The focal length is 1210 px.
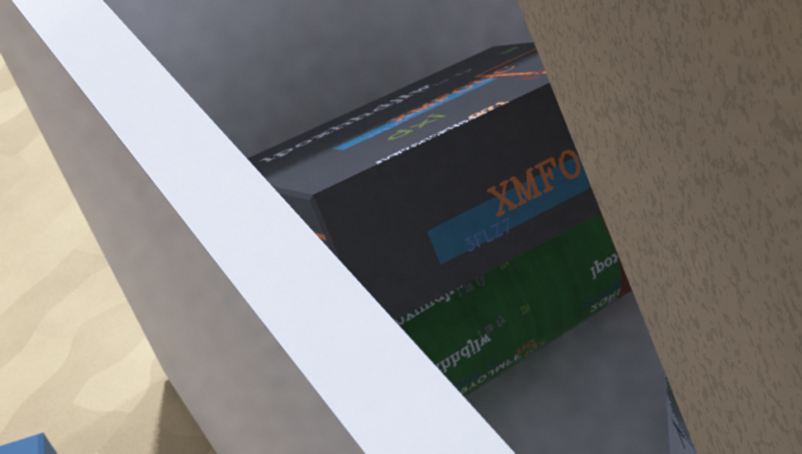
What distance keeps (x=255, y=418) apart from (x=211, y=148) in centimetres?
5.5

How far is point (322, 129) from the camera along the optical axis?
0.293 meters

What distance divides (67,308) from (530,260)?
16.9 centimetres

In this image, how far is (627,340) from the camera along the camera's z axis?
0.336m

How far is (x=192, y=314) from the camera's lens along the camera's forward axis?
20.0cm

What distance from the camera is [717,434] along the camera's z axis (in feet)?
0.537

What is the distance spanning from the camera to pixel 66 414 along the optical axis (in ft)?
1.191

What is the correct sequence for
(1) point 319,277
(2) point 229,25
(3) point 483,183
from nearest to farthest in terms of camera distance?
1. (1) point 319,277
2. (3) point 483,183
3. (2) point 229,25

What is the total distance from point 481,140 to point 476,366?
0.090 meters

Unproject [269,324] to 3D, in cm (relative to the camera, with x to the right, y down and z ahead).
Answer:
(-1.5, 1.1, 13.4)

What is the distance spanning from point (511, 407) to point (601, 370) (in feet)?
0.089

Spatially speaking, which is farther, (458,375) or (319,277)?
(458,375)

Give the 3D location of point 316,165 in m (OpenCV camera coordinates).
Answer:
(-0.017, -0.013, 0.248)

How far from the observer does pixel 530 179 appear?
23.8 cm

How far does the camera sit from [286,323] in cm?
13.3

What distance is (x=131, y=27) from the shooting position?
0.286 metres

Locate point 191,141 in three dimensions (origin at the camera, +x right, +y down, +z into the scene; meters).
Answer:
(-0.028, -0.011, 0.160)

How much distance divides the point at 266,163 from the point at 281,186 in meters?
0.037

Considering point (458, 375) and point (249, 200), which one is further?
point (458, 375)

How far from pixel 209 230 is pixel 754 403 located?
0.228 ft

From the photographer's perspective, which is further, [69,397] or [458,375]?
[69,397]

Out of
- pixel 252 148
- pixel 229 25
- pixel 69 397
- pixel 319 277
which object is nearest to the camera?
pixel 319 277

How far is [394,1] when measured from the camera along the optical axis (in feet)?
1.061
